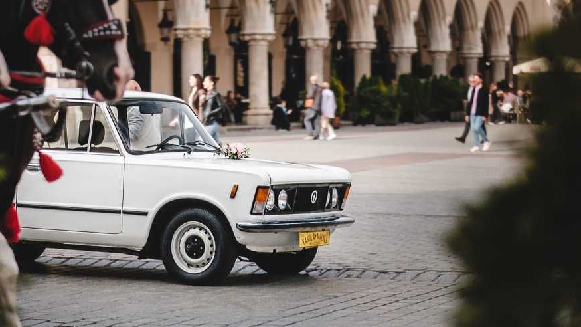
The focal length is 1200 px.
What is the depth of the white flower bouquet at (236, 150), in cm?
943.0
